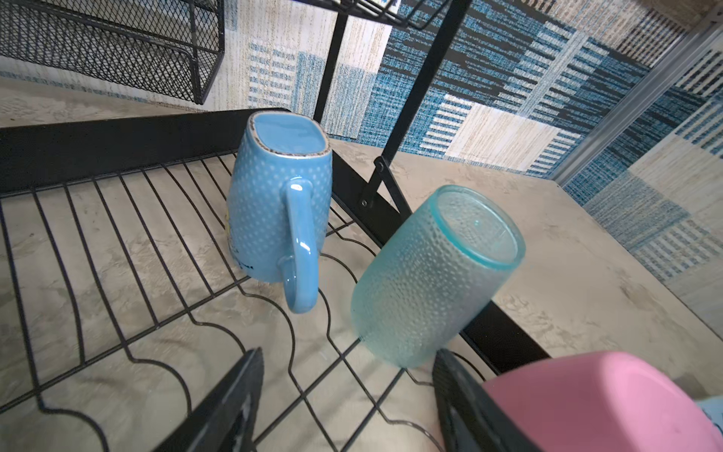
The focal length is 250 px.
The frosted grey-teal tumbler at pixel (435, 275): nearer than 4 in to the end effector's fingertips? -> yes
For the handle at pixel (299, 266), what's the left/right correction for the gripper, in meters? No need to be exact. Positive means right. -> -0.03
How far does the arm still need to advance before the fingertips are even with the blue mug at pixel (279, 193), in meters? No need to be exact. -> 0.08
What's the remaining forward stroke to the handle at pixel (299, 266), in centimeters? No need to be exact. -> 6
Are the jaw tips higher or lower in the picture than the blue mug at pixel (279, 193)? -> lower
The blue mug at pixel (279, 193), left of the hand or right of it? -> left
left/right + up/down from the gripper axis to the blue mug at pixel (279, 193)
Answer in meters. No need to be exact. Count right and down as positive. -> [-0.04, -0.03]
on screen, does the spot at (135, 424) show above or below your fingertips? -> below
